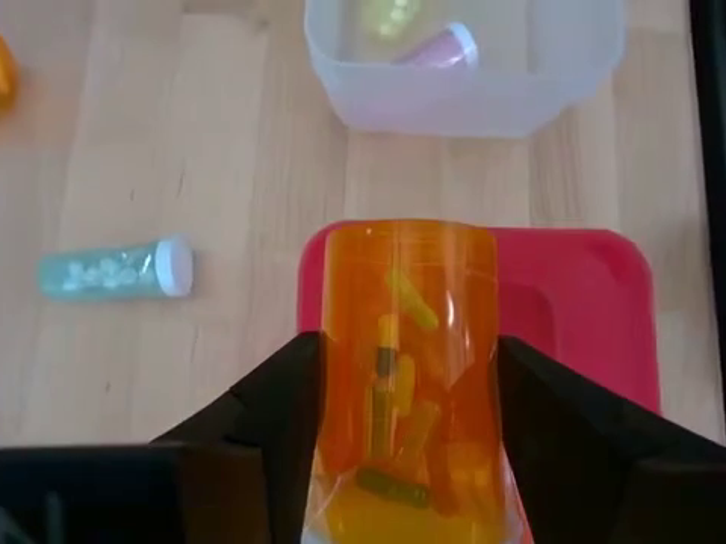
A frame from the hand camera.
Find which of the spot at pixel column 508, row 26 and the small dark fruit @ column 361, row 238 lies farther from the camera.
I can't see the small dark fruit here.
Point to an orange bottle.
column 403, row 377
Please compute the straight-line distance between the spot at pixel column 306, row 500 and the spot at pixel column 437, row 250. Give it in cm.
5.4 centimeters
Q: distance between the spot at pixel column 539, row 254 and the spot at pixel column 584, row 275 (cm)?
2.4 centimeters
